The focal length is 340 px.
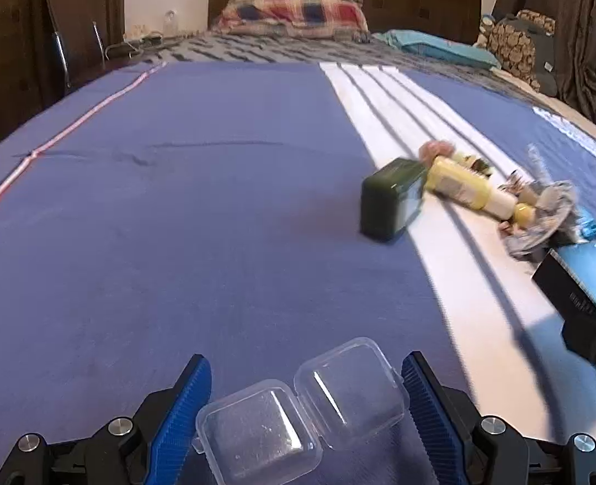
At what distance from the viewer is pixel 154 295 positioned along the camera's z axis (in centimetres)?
17.3

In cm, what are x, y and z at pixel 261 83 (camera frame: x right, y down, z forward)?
(-6.4, -27.8, 54.6)

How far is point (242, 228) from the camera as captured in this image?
22.2 cm

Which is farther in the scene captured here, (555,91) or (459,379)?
(555,91)

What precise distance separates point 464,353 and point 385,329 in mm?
44

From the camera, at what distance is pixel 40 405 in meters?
0.115

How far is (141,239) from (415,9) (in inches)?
75.94

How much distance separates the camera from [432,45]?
1250mm

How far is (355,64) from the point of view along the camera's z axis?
80.6 cm

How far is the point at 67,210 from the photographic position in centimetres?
23.1

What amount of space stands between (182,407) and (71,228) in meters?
0.200

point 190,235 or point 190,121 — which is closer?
point 190,235

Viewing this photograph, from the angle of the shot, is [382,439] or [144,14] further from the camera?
[144,14]

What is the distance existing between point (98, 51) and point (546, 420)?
189.4cm

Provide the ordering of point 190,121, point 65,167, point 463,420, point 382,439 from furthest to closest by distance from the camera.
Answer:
point 190,121 → point 65,167 → point 382,439 → point 463,420

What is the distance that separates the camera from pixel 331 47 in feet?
3.500

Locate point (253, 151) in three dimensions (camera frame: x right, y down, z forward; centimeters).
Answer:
(-4.2, -8.7, 31.4)

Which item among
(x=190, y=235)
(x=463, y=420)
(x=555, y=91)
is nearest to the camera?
(x=463, y=420)

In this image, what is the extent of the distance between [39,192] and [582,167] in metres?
0.783

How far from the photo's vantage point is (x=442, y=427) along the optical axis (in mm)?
70

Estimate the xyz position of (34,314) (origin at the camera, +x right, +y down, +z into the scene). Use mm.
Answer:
(-157, 38, 154)

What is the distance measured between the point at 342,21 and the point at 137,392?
1.511m

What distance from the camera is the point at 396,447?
0.389 feet
